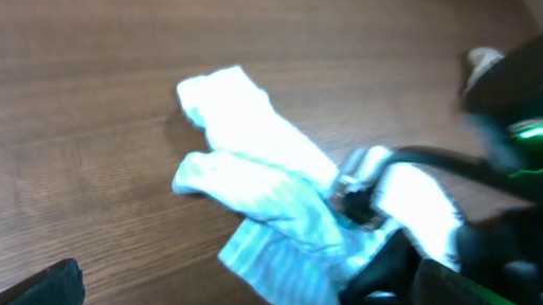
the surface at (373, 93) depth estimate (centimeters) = 39.9
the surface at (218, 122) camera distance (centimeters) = 26.7
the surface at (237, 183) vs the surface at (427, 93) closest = surface at (237, 183)
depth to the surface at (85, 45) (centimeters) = 25.3
